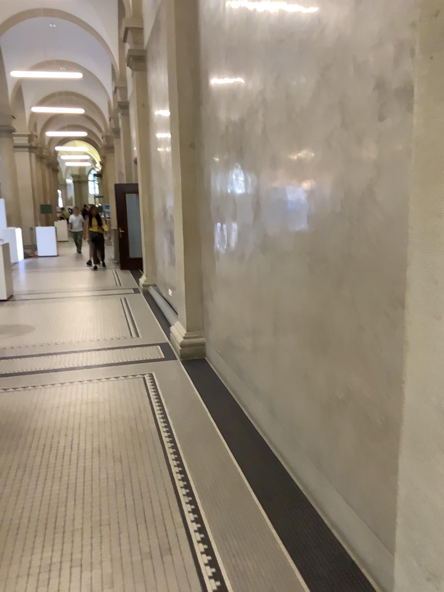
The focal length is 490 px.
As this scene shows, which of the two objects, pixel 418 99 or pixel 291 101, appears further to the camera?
pixel 291 101

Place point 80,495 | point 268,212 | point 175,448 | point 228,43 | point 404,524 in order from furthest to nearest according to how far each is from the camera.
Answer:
point 228,43 → point 175,448 → point 268,212 → point 80,495 → point 404,524

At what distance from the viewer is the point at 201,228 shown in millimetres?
4914

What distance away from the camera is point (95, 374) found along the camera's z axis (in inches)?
183

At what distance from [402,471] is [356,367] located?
0.66m

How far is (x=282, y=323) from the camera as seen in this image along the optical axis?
2895 millimetres

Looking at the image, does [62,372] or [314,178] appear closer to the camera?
[314,178]

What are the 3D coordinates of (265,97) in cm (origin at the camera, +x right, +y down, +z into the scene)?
(25, -116, 288)

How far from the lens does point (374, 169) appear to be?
1836 millimetres

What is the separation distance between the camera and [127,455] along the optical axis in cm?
312

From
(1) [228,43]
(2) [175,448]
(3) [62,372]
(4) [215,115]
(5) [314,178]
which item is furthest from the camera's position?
(3) [62,372]

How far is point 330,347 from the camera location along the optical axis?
90.6 inches

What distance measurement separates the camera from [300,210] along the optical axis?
2.53m

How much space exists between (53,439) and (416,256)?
2850mm

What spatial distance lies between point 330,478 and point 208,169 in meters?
3.03

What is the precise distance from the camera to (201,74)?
454 cm

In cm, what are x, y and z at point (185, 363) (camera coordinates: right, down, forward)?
(-38, 69, 495)

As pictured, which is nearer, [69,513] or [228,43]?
[69,513]

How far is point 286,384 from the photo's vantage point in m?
2.88

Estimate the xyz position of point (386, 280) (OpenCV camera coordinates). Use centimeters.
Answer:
(60, -5, 182)

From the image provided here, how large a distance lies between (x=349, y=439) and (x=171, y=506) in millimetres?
1042

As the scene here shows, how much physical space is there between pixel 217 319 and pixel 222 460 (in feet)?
5.38

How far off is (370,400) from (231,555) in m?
0.96
